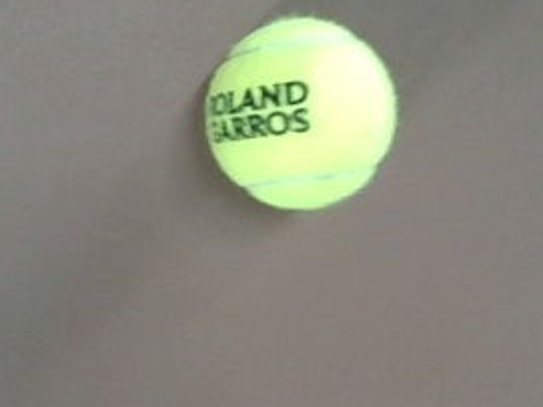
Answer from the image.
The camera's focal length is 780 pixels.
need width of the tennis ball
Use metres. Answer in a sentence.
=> The width of the tennis ball is 0.07 metres.
